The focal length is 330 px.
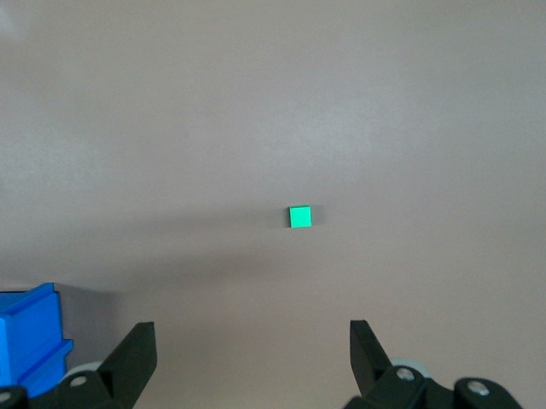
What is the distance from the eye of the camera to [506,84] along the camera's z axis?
58.4cm

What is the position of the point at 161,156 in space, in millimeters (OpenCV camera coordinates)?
(-207, -91, 602)

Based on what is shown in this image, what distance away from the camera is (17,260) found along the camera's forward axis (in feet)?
2.05

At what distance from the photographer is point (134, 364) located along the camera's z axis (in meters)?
0.13

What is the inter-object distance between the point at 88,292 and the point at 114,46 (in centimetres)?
46.1

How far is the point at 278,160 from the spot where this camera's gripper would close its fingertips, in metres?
0.46

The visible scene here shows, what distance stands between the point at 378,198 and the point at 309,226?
13.8 centimetres

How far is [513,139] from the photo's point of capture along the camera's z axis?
595mm

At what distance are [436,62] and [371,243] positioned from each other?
0.34 m

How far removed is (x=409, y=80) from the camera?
585mm

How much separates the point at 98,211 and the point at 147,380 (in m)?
0.55

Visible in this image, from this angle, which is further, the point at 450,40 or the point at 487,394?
the point at 450,40

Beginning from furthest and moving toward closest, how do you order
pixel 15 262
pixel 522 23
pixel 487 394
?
pixel 15 262 > pixel 522 23 > pixel 487 394

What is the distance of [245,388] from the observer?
65.3 centimetres

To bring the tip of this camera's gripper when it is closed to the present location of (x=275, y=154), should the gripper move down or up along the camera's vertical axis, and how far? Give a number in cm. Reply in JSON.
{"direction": "up", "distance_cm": 15.3}

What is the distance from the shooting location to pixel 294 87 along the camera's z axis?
23.11 inches

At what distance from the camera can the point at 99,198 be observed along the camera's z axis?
2.007ft

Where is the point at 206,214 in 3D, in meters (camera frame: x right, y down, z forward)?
(-0.128, 0.016, 0.614)

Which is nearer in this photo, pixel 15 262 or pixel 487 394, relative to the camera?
pixel 487 394

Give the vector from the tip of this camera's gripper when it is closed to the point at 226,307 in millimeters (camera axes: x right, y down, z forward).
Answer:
(-83, 135, 470)

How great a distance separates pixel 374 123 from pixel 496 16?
275 mm

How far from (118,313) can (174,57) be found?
1.619 feet

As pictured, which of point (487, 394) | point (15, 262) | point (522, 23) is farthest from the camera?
point (15, 262)

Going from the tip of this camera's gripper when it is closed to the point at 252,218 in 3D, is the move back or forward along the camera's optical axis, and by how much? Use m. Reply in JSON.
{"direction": "forward", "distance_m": 0.451}

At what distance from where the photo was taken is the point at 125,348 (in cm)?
12.4

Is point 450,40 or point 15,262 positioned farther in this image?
point 15,262

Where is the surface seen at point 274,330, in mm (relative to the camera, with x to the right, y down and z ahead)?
(-2, 241, 638)
